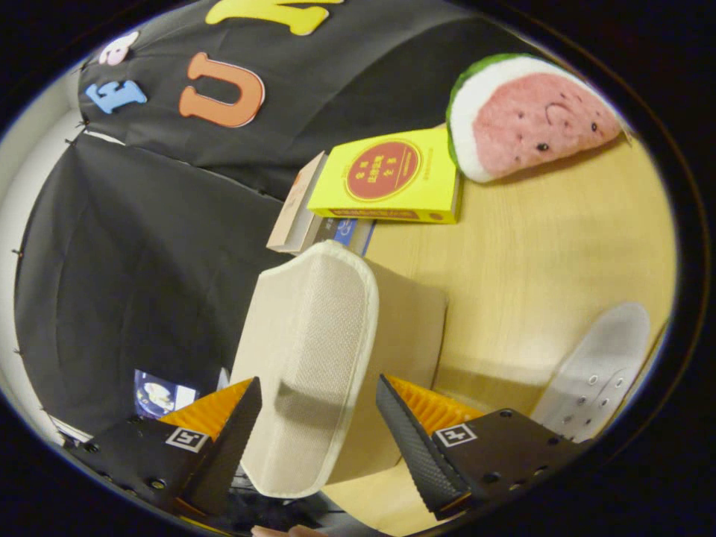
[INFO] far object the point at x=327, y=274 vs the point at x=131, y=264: the point at x=131, y=264
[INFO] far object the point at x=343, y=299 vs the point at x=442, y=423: the point at x=343, y=299
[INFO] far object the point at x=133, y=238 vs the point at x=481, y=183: the point at x=133, y=238
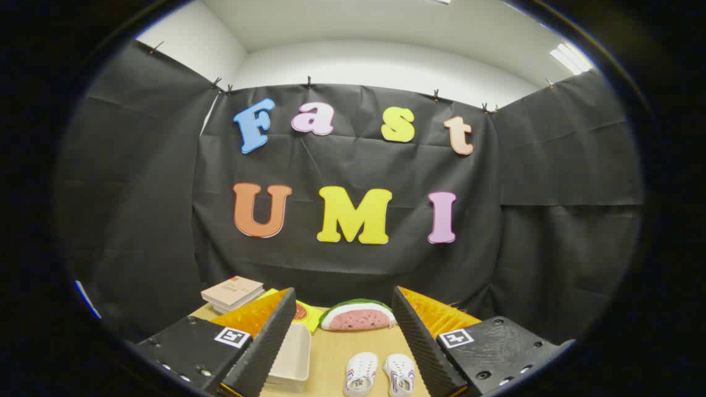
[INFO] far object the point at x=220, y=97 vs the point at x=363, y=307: the point at x=220, y=97
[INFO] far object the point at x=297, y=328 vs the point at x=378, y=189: the point at x=378, y=189
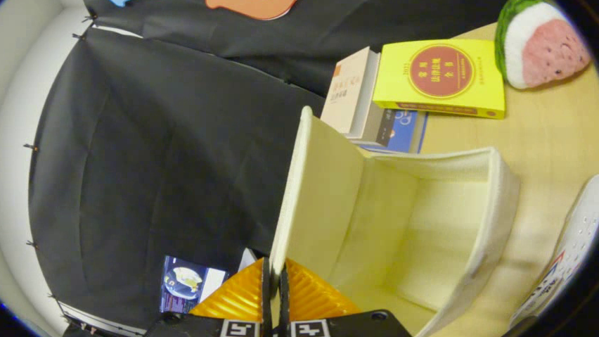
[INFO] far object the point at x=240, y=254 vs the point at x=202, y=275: the point at x=240, y=254
